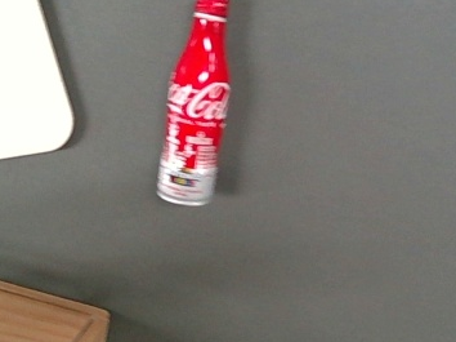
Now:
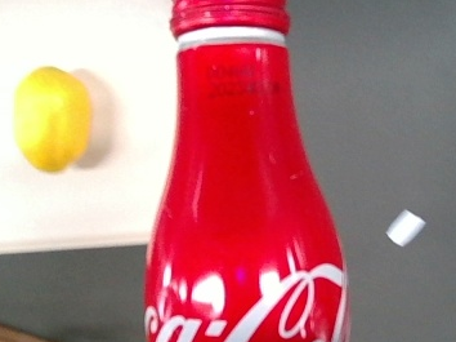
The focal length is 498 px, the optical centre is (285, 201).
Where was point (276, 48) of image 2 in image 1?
moved
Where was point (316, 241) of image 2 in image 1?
moved
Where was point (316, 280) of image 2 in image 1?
moved
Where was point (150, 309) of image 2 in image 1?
moved
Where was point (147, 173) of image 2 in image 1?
out of view
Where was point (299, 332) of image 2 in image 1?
moved
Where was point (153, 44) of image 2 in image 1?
out of view
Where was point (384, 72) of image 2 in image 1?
out of view
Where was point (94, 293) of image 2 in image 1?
out of view
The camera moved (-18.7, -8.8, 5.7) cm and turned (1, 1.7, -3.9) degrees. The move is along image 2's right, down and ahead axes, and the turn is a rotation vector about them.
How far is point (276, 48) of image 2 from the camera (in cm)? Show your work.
In image 1: it moved, so can't triangulate
Estimated depth ~ 11.1 cm
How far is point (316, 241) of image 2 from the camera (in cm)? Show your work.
In image 1: it moved, so can't triangulate
Estimated depth ~ 11.0 cm
